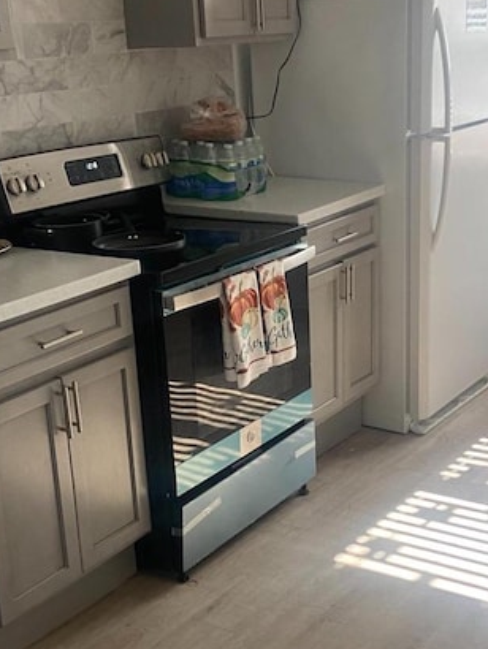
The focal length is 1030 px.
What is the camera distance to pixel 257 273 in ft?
9.53

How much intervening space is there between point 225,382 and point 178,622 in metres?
0.67

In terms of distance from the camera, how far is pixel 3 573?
2.37 metres

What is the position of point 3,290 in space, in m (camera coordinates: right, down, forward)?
(-0.55, -0.08, 2.38)

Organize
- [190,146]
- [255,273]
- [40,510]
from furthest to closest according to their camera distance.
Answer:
1. [190,146]
2. [255,273]
3. [40,510]

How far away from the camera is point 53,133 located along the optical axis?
10.5ft

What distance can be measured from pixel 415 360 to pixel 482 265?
0.58 meters

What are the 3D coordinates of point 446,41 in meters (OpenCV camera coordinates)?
(0.68, -0.95, 3.49)

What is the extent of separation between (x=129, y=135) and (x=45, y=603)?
1.63 metres

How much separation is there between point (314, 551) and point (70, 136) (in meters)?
1.50

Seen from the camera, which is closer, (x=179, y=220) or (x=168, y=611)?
(x=168, y=611)

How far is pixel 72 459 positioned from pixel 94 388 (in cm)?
18

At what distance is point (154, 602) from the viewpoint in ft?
9.06

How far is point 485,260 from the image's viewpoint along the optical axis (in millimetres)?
4089

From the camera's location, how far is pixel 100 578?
9.16ft

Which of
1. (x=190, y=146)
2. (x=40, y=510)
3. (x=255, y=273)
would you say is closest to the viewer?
(x=40, y=510)

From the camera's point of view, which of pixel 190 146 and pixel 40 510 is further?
pixel 190 146

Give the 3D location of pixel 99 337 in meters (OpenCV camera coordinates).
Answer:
(-0.36, 0.03, 2.55)

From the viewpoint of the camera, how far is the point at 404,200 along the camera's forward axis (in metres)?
3.61

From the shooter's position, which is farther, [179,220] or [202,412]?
[179,220]

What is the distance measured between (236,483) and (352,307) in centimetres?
89

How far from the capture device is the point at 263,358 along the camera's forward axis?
2.93 meters

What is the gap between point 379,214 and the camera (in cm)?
367
